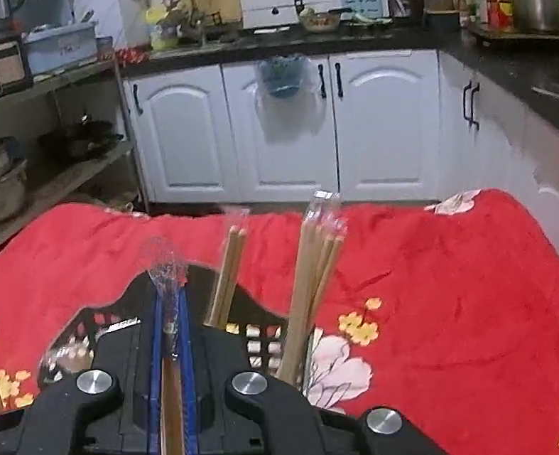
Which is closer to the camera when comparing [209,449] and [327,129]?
[209,449]

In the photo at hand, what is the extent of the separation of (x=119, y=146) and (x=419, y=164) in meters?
1.197

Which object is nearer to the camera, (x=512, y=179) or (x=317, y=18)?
(x=512, y=179)

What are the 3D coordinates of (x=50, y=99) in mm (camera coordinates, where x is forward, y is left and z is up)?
(1676, 1000, 565)

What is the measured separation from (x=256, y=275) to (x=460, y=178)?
40.60 inches

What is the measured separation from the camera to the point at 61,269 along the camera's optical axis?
0.554 m

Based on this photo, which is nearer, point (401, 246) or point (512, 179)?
point (401, 246)

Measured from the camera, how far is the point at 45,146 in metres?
1.560

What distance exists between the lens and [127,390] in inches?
3.11

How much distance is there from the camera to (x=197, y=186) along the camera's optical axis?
6.042 ft

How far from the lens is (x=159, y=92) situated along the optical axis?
1.646m

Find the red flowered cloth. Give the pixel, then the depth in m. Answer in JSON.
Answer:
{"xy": [458, 325], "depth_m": 0.404}

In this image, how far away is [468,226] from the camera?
0.559 m

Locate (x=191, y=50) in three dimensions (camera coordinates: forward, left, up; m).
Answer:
(1.666, 0.342, 0.726)

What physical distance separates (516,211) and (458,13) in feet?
4.437

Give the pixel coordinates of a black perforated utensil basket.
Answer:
[254, 340]

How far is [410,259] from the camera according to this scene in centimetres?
50.8

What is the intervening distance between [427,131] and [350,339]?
1314 mm

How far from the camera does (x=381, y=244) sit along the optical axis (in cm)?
54.7
